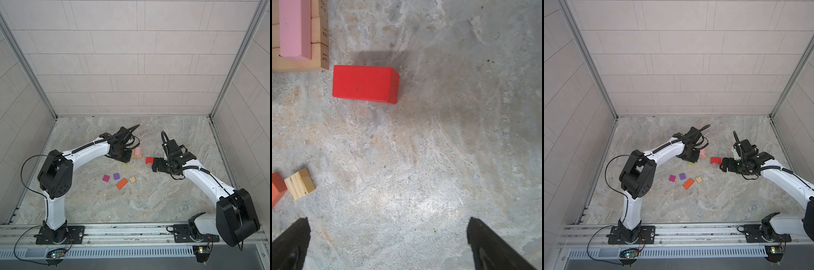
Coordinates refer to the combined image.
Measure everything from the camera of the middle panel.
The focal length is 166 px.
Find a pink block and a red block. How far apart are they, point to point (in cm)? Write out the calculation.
Pink block: at (294, 25), depth ≈ 17.5 cm
Red block: at (364, 83), depth ≈ 15.8 cm
Gap in the image plane ≈ 9.9 cm
Depth gap = 17.5 − 15.8 = 1.7 cm
Straight-line distance = √(gap in the image plane² + depth gap²) = √(9.9² + 1.7²) = 10.0 cm
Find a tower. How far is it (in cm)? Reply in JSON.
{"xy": [297, 67], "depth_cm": 19.7}
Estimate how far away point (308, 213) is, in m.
0.234
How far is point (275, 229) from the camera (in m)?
0.258
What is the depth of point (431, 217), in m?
0.181
